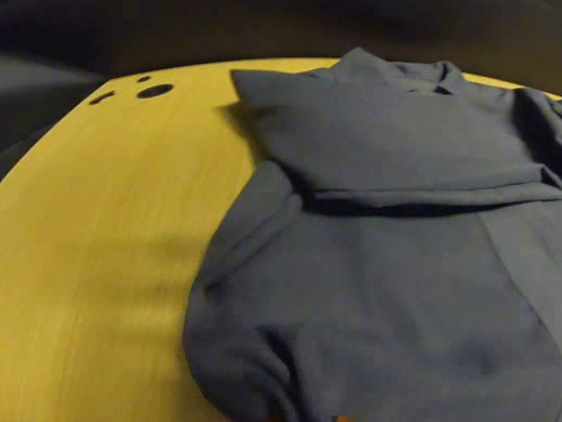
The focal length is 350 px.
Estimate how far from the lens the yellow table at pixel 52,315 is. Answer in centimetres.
roughly 17.4 centimeters
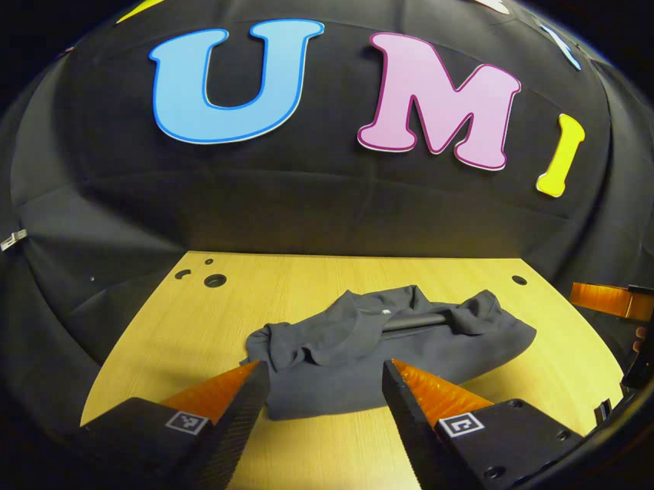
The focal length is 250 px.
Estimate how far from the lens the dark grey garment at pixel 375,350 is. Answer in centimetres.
roughly 36.0 centimeters
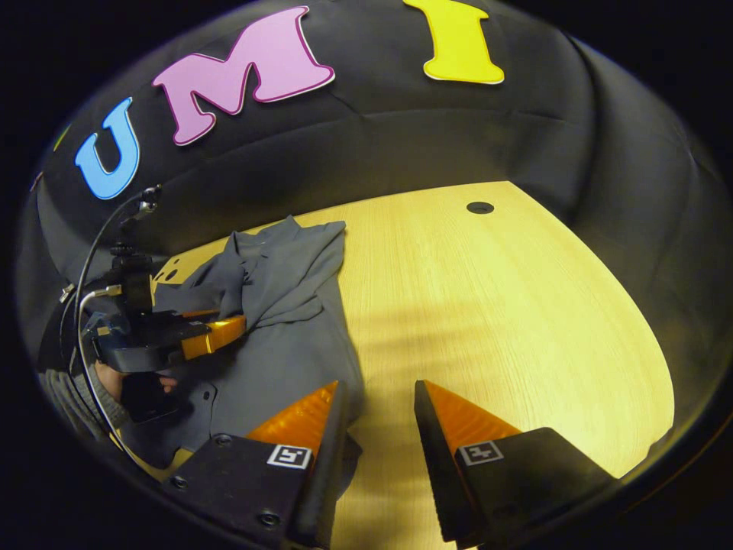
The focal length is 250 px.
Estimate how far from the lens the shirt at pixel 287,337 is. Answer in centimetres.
roughly 28.9 centimeters
